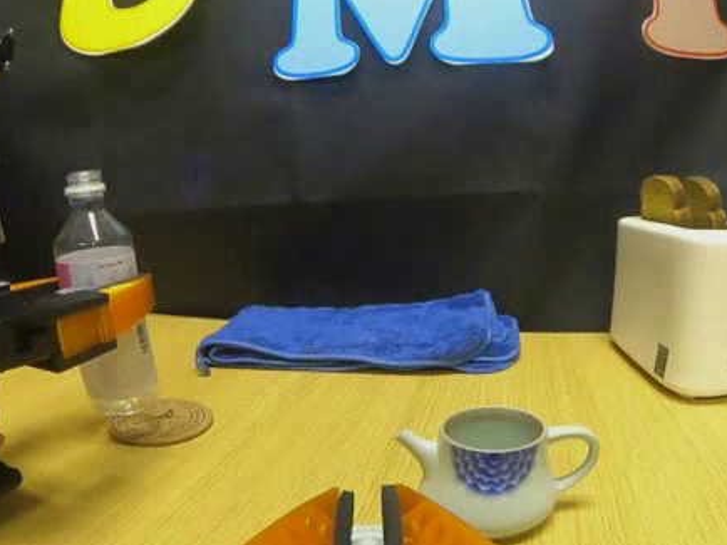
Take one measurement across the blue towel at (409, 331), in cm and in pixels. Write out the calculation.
Real size ≈ 34.1 cm
Edges: (213, 332), (518, 331)
Apparent size = √((518 − 213)² + (332 − 331)²) = 305 px
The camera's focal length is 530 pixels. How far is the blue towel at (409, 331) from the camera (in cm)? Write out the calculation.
Depth = focal length × real size / apparent size = 530 × 34.1 / 305 = 59.3 cm
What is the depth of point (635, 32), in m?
0.55
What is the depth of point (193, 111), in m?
0.67
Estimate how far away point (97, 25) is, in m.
0.65
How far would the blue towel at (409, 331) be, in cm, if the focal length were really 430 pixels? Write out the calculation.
Depth = focal length × real size / apparent size = 430 × 34.1 / 305 = 48.1 cm
